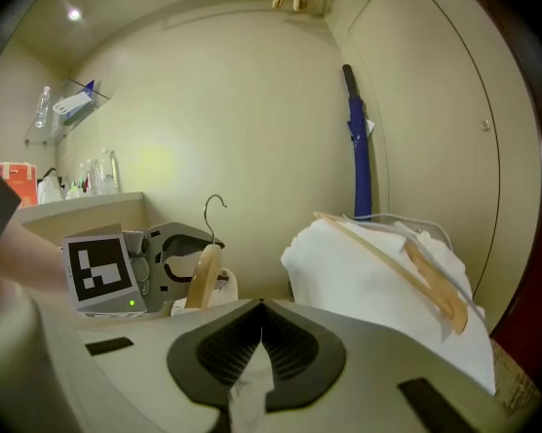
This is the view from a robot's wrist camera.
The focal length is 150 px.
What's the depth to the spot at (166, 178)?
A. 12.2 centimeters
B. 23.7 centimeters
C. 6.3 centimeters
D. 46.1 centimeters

D

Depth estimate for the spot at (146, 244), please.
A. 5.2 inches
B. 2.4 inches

A

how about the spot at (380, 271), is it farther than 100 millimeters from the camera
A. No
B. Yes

B

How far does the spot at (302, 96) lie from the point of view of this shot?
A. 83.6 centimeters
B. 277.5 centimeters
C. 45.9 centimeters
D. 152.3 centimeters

C

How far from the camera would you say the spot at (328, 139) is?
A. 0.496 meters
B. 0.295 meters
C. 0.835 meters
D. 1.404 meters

A

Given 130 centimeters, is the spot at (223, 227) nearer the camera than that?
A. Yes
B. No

A

